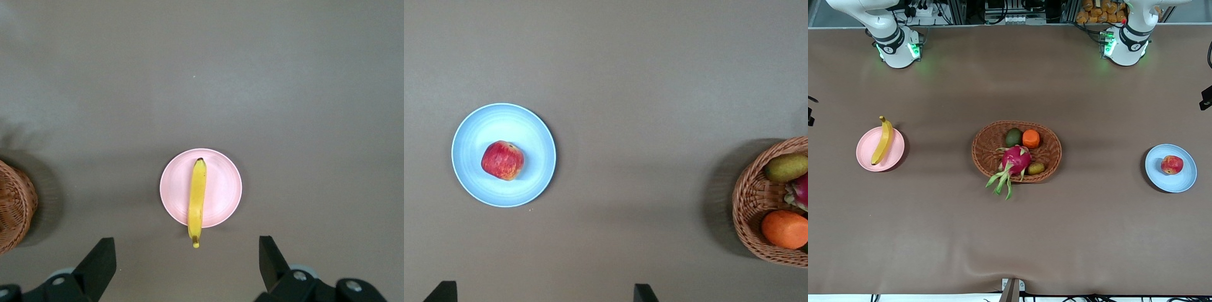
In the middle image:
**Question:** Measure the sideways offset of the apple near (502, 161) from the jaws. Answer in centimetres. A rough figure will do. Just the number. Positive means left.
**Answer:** +10

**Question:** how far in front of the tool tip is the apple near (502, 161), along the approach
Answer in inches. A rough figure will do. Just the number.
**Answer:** 14

